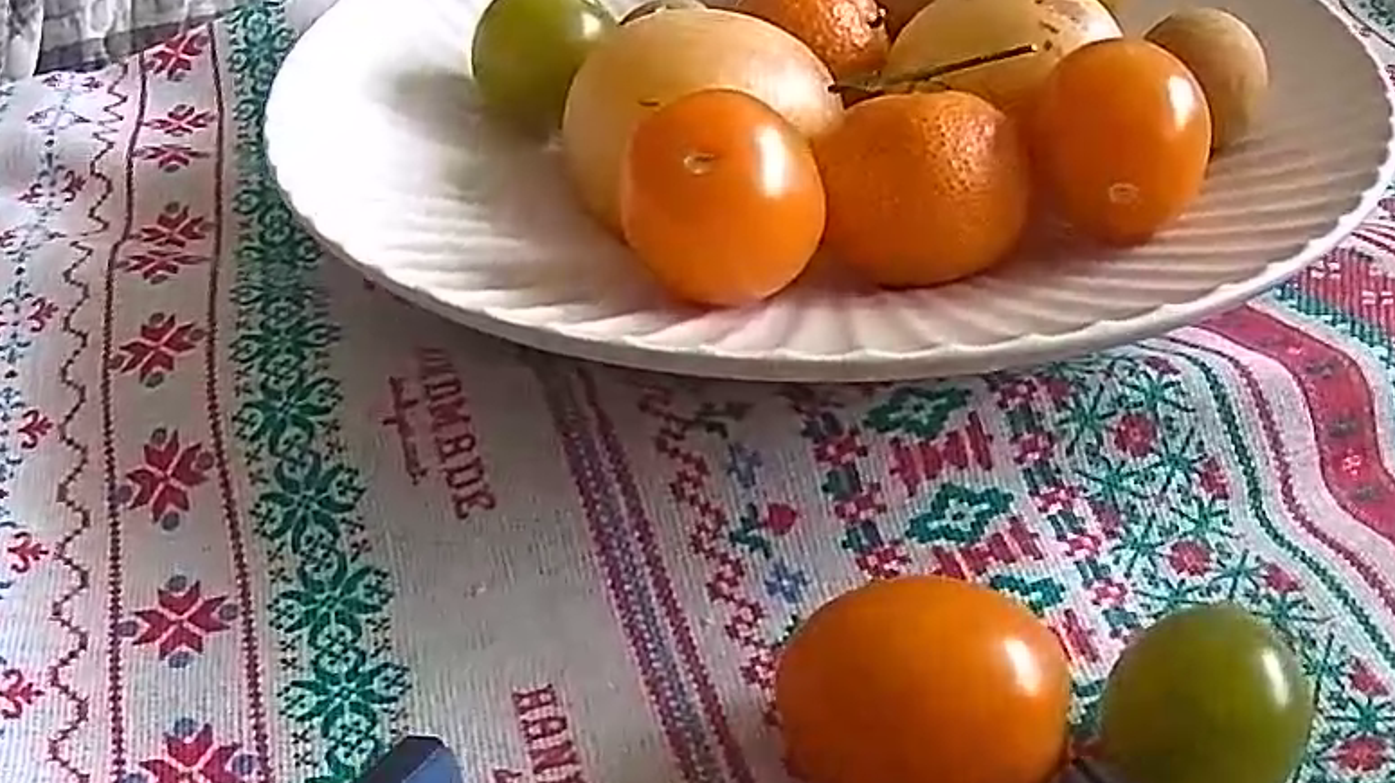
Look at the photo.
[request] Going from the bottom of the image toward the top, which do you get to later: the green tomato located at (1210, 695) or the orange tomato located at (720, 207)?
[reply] the orange tomato
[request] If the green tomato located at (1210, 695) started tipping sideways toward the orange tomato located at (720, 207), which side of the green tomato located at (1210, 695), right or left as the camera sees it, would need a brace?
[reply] left
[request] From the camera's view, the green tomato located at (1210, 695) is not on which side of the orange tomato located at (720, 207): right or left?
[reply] left
